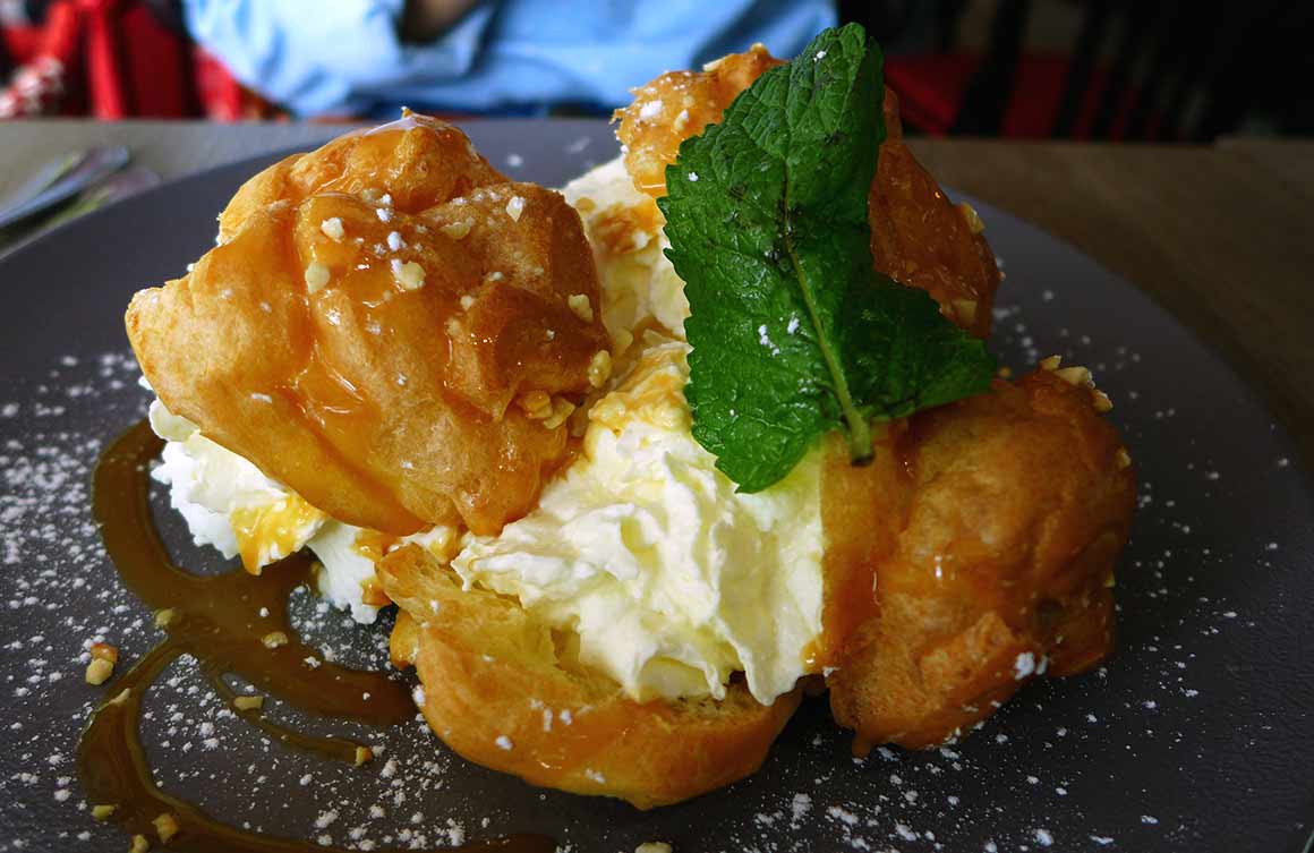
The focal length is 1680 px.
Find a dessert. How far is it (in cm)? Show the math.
Pixel: (648, 429)
Edges: (128, 327), (1121, 525)
Apparent size = √((1121 - 128)² + (525 - 327)²) = 1013 px
Physical size ≈ 13.9 cm
Depth = focal length × physical size / apparent size = 1680 × 13.9 / 1013 = 23.1 cm
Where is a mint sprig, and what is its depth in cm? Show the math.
Pixel: (801, 272)
Edges: (785, 67), (801, 458)
Apparent size = √((801 - 785)² + (458 - 67)²) = 391 px
Physical size ≈ 5.2 cm
Depth = focal length × physical size / apparent size = 1680 × 5.2 / 391 = 22.3 cm
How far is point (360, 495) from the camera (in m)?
0.235
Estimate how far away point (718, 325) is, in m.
0.231
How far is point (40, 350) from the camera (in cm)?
30.7
